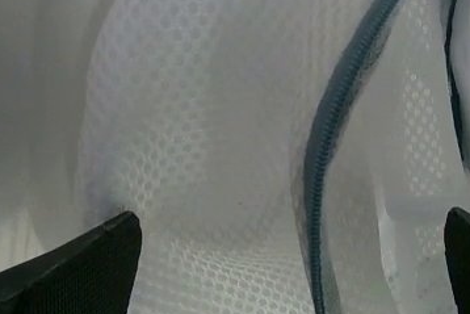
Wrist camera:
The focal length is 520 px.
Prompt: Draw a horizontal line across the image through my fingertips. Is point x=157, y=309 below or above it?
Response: below

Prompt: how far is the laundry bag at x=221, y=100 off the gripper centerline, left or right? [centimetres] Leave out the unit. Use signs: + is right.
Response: -1.9

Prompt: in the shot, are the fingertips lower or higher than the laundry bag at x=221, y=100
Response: lower

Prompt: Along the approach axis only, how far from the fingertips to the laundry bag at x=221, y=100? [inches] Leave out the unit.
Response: 1.0

